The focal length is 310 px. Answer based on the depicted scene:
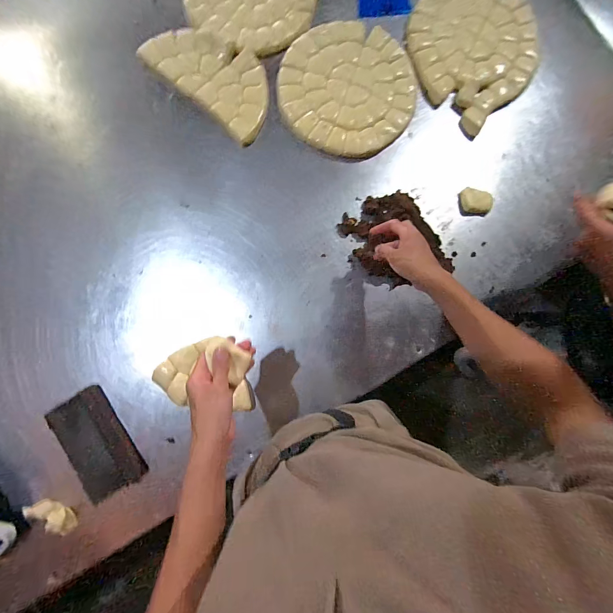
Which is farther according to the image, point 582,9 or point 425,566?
point 582,9

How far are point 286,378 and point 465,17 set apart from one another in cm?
89.2

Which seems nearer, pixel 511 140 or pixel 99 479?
pixel 99 479

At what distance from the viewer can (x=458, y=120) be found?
696 millimetres

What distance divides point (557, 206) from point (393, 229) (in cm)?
41.4

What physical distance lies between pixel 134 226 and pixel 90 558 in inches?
24.51

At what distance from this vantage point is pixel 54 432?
58.4 cm

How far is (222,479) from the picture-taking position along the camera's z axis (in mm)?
391

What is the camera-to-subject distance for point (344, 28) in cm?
69.4

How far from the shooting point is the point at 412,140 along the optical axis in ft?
2.27

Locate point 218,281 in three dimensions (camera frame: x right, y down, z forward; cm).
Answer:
(-18.4, -5.3, 64.5)

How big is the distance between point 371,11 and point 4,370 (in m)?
1.09

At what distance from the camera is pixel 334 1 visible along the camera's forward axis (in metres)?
0.71

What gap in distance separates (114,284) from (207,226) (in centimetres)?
22.1

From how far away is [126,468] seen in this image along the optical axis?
0.59 meters

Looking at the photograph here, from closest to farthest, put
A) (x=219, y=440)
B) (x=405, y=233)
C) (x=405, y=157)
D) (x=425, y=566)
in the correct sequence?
(x=425, y=566)
(x=219, y=440)
(x=405, y=233)
(x=405, y=157)

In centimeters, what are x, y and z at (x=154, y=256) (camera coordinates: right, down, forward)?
(-31.6, -10.4, 64.1)

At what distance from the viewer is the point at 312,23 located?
698 millimetres

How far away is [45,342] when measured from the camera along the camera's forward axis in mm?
616

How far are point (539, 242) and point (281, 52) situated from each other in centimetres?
69.5

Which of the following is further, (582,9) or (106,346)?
(582,9)

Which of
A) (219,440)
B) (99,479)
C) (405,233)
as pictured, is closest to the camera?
(219,440)

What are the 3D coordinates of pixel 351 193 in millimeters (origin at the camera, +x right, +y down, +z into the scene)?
(100, -248, 680)
